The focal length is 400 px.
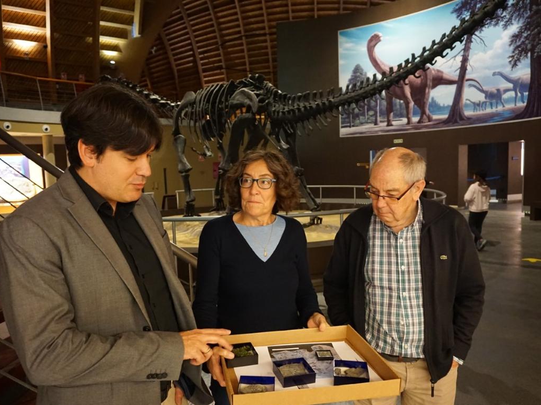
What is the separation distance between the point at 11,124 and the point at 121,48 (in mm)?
8352

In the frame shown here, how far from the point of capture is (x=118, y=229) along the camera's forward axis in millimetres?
1275

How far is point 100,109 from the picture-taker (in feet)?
3.51

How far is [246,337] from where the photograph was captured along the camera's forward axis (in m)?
1.32

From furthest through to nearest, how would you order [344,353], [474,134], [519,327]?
[474,134], [519,327], [344,353]

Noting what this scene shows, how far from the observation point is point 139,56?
17.7 m

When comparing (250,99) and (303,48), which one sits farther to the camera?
(303,48)

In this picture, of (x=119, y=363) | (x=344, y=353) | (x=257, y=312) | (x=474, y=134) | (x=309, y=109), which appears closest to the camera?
(x=119, y=363)

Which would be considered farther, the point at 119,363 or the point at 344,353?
the point at 344,353

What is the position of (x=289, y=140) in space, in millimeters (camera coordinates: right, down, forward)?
(323, -1041, 6710)

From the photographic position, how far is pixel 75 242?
1067 millimetres

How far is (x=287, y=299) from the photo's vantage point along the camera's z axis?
1.79m

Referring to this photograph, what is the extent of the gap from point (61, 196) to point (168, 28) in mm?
20806

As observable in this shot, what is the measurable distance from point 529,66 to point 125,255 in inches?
539

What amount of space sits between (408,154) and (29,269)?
1.44 meters

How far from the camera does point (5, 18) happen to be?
1469 centimetres

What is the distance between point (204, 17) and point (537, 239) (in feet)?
53.2

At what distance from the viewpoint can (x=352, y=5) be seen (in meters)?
16.6

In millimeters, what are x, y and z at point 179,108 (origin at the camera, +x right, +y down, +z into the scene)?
(-1750, -1812, 7603)

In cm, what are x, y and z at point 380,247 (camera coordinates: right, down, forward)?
(50, 21, 183)

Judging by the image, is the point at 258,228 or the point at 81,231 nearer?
the point at 81,231

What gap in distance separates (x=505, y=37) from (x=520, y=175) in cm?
610

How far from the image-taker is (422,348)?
5.84 ft
